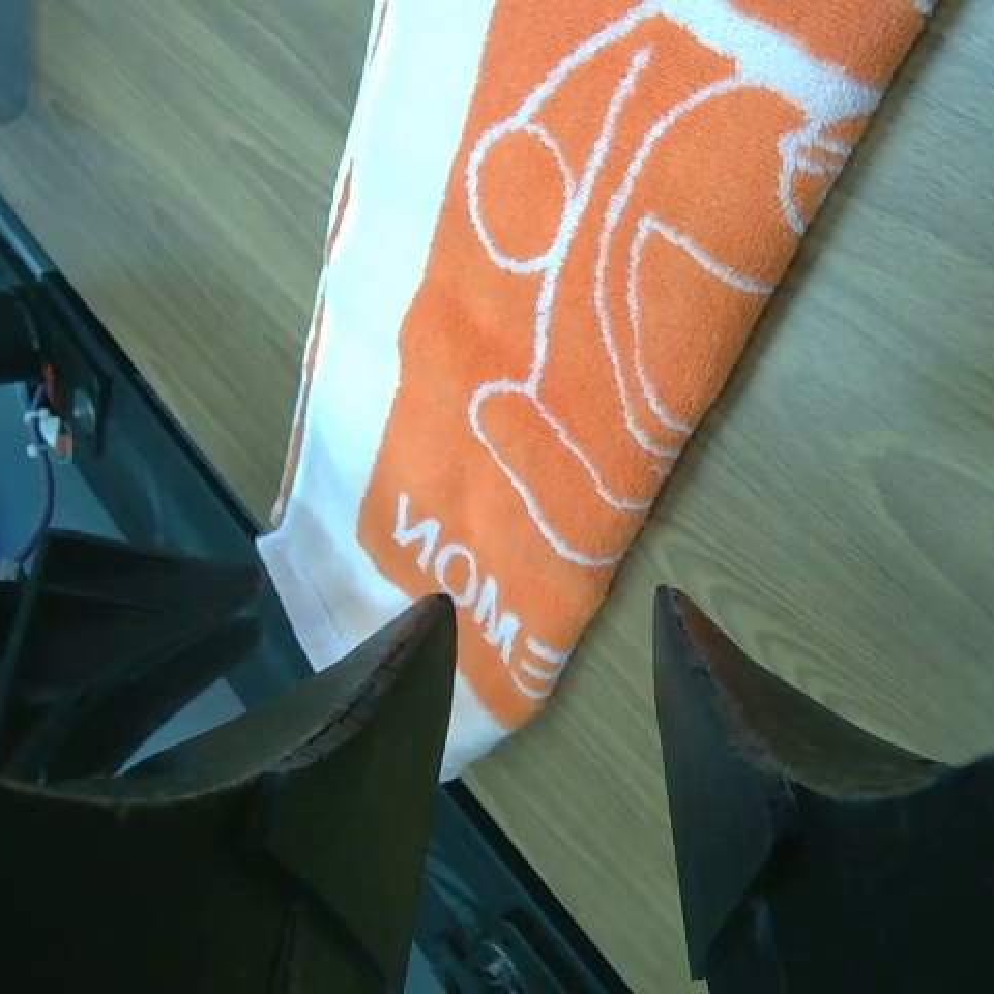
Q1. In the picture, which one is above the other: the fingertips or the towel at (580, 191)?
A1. the towel at (580, 191)

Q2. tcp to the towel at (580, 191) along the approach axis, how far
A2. about 141 millimeters

